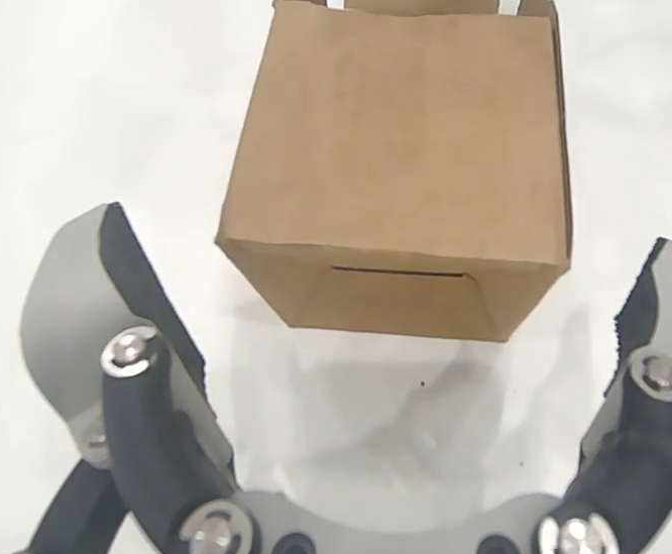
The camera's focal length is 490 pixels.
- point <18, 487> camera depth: 179 mm.
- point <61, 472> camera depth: 179 mm.
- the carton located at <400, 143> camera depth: 113 mm.
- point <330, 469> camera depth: 167 mm.
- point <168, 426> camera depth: 76 mm.
